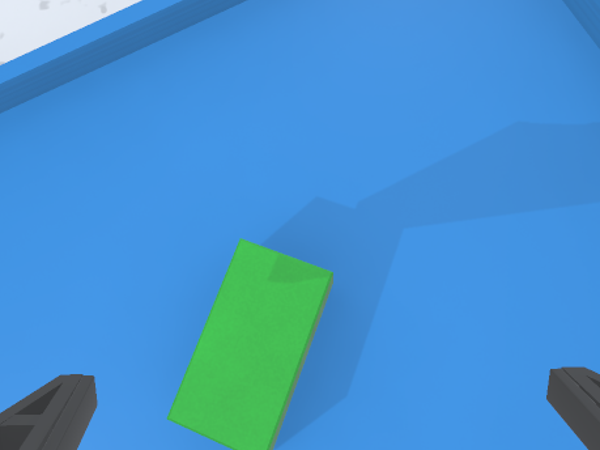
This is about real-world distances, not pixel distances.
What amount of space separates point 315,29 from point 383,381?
0.365ft

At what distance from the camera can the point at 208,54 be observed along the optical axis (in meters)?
0.18

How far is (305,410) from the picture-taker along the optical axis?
0.498 feet

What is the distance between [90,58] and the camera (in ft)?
0.57

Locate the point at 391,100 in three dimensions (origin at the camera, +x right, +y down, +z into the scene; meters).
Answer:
(0.028, -0.039, 0.173)

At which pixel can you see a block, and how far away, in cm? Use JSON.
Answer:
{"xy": [252, 349], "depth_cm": 13.6}

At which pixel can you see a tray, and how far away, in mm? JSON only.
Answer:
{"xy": [322, 138], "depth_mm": 171}

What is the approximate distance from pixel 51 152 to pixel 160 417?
0.09m

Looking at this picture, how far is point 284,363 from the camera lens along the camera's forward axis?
135 millimetres

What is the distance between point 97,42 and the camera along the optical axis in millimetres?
170

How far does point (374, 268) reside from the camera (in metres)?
0.16

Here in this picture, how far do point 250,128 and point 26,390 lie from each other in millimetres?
102

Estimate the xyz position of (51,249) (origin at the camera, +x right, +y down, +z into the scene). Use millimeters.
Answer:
(-77, 8, 166)

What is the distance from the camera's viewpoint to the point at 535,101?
0.559ft

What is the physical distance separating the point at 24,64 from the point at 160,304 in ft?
0.29

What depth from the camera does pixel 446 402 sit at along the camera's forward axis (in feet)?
0.49
